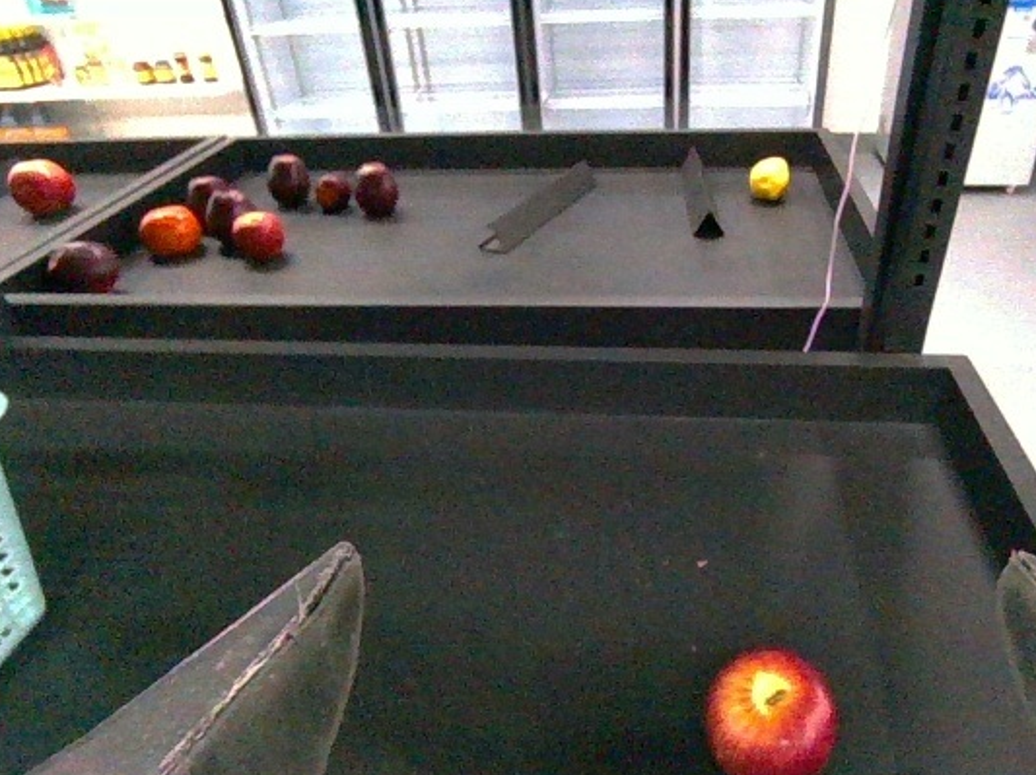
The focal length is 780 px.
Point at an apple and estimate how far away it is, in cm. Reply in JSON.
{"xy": [770, 719], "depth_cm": 45.8}
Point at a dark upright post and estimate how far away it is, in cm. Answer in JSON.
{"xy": [947, 142], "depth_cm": 66.9}
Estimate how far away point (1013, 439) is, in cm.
67.8
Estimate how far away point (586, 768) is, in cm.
49.7
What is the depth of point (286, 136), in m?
1.503
